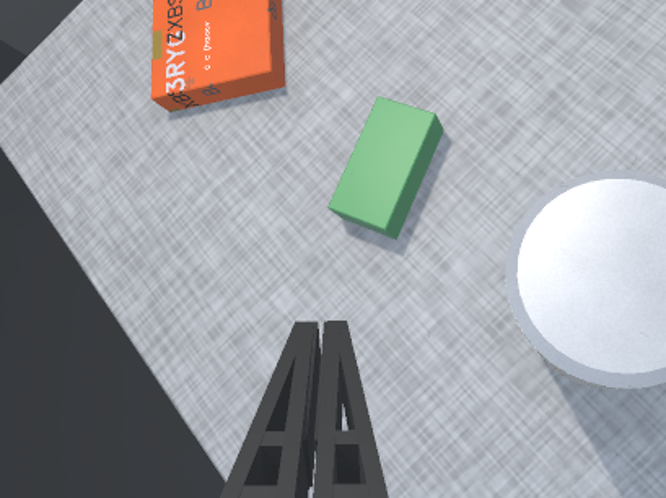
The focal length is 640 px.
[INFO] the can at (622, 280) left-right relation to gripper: right
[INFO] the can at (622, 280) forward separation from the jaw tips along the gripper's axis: 6.0cm
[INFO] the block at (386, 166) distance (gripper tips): 21.3cm
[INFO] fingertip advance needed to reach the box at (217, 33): 29.5cm
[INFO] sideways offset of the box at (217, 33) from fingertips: 8.1cm left
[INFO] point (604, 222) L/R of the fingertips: right
